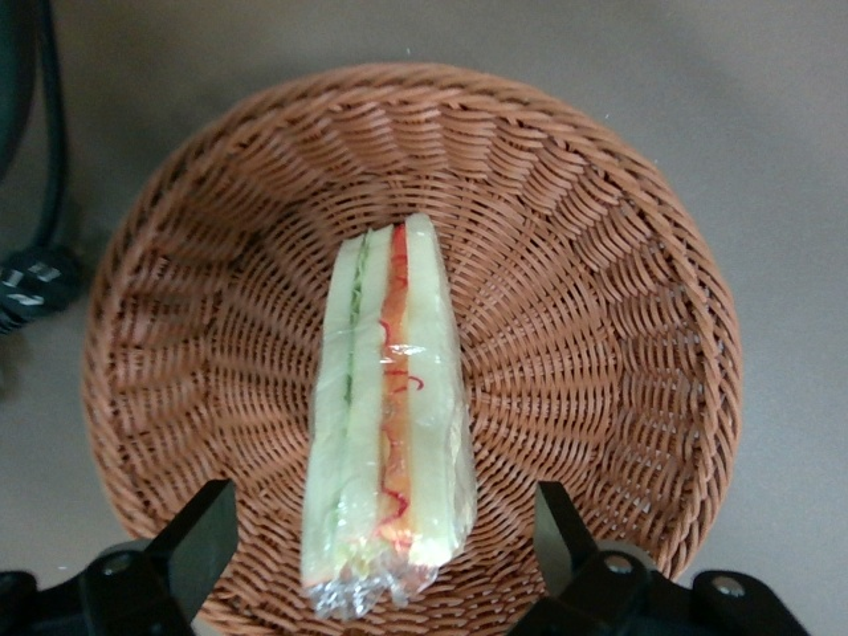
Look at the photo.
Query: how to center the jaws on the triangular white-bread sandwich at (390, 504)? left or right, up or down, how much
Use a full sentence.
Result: Depth aside, aligning with the triangular white-bread sandwich at (390, 504) needs a move of 0.0 centimeters to the right and 0.4 centimeters down.
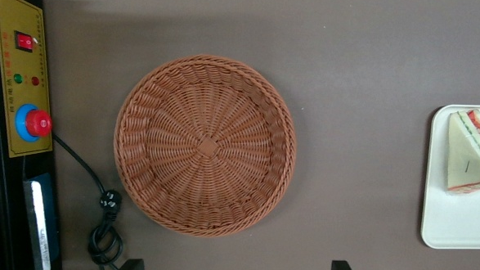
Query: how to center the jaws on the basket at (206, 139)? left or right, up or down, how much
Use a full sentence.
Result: Depth aside, aligning with the basket needs a move of 8.4 centimeters to the left and 3.0 centimeters up.
